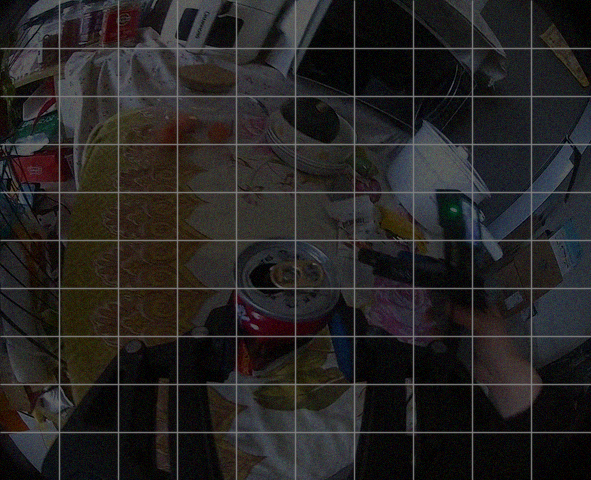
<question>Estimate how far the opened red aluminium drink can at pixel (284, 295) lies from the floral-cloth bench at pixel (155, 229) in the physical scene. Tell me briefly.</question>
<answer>approx 19.9 cm</answer>
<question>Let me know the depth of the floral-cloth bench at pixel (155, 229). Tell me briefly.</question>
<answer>Looks like 22.4 cm.</answer>
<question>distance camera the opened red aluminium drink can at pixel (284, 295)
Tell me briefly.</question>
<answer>Looks like 8.9 cm.</answer>
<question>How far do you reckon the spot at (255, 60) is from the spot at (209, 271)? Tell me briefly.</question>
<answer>My estimate is 48.1 cm.</answer>
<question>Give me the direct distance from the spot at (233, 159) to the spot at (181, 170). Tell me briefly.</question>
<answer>~8.4 cm</answer>
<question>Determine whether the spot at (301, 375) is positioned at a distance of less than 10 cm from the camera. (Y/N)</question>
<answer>N.</answer>
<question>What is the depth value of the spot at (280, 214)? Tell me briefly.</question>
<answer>30.9 cm or so.</answer>
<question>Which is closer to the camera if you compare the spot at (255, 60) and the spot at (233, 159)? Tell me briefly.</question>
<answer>It's the spot at (233, 159).</answer>
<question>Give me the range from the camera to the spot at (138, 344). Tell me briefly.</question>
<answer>6.3 cm from the camera.</answer>
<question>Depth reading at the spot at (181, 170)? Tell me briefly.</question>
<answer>Roughly 28.4 cm from the viewpoint.</answer>
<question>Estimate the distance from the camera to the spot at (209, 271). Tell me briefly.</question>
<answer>It's about 22.6 cm away.</answer>
